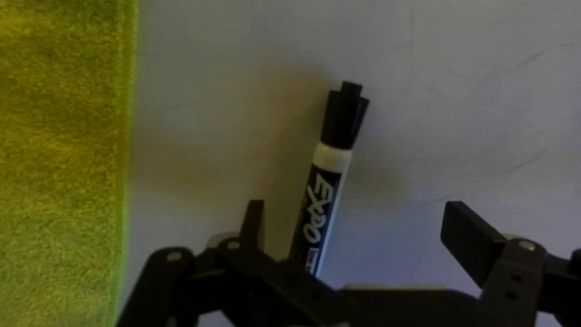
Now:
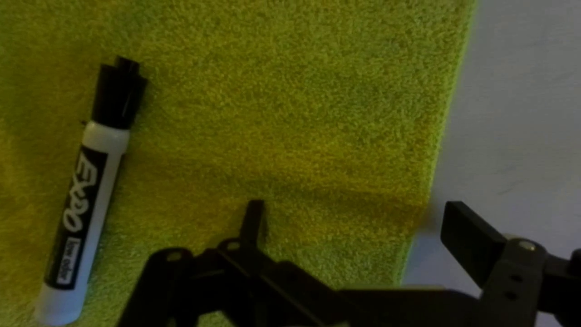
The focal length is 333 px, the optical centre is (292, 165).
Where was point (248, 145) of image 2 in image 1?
out of view
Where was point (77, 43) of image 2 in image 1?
out of view
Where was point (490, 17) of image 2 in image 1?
out of view
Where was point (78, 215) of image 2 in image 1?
out of view
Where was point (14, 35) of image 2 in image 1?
out of view
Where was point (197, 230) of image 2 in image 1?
out of view
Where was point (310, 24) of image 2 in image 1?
out of view
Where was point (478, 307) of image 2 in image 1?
on the gripper
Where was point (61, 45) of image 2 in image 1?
out of view
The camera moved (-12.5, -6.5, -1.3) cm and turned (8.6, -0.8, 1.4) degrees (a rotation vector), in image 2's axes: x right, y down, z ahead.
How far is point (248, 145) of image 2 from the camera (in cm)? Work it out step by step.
Same point in image 1: out of view, so can't triangulate
Estimated depth ≈ 15.3 cm
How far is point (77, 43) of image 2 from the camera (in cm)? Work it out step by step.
Same point in image 1: out of view, so can't triangulate
Estimated depth ≈ 14.5 cm
